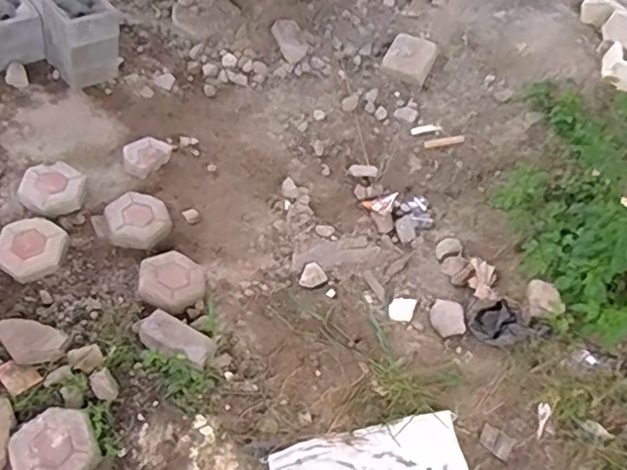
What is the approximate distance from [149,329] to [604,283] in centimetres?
127.5

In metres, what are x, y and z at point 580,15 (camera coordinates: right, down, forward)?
(1.087, -0.897, 2.600)

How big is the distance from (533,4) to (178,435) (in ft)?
7.299

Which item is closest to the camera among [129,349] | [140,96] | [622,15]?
[129,349]

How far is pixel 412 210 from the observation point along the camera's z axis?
6.999 feet

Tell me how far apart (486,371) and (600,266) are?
1.400ft

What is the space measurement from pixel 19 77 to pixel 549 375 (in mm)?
2012

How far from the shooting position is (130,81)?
225.5cm

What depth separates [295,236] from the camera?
201.5cm

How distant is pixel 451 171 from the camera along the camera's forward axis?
2.267 m

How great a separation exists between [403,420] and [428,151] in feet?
3.650

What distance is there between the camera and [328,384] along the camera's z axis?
64.79 inches

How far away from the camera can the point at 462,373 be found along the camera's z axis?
1757 millimetres

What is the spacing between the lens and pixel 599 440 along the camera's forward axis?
66.62 inches

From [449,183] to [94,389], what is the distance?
1.432 m

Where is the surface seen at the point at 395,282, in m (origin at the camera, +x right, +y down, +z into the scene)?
(0.260, 0.153, 1.929)

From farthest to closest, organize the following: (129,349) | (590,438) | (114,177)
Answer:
1. (114,177)
2. (590,438)
3. (129,349)

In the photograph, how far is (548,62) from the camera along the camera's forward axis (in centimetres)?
245.9

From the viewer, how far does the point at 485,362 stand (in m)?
1.765

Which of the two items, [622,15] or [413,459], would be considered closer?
[413,459]

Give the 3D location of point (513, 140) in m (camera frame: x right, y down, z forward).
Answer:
(0.734, -0.347, 2.306)

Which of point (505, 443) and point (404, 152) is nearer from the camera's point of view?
point (505, 443)

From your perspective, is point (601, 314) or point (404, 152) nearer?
point (601, 314)
